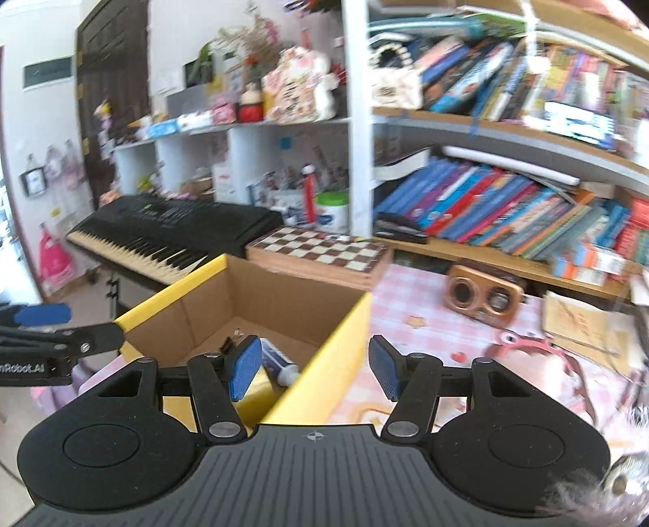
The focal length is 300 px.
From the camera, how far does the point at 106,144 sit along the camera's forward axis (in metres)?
1.60

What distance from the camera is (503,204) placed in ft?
1.84

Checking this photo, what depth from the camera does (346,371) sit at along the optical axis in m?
0.34

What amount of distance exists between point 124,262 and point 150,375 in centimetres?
77.6

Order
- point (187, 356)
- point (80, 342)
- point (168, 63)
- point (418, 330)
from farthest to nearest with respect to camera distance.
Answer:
point (168, 63), point (418, 330), point (187, 356), point (80, 342)

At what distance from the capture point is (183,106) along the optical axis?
1.06 m

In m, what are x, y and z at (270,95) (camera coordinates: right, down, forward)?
(-0.106, -0.442, 0.673)

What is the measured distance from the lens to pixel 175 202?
3.118ft

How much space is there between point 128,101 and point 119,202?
74.8cm

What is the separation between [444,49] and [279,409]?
672 mm

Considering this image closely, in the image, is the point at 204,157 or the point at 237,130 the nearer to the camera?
the point at 237,130

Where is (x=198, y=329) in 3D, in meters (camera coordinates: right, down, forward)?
(-0.174, 0.090, 0.435)

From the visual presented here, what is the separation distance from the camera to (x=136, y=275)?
66.3cm

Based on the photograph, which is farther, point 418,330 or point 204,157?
point 204,157

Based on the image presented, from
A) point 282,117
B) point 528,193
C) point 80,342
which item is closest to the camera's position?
point 80,342

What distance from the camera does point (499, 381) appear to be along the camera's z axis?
0.07 m

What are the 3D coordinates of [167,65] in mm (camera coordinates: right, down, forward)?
(-687, -973, 1077)

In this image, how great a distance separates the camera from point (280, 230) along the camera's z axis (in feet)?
2.42

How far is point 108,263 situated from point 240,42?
0.76 meters

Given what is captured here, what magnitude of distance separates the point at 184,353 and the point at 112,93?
6.182 feet

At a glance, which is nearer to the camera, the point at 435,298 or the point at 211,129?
the point at 435,298

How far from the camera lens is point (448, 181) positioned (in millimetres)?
606

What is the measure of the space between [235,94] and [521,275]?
2.907 ft
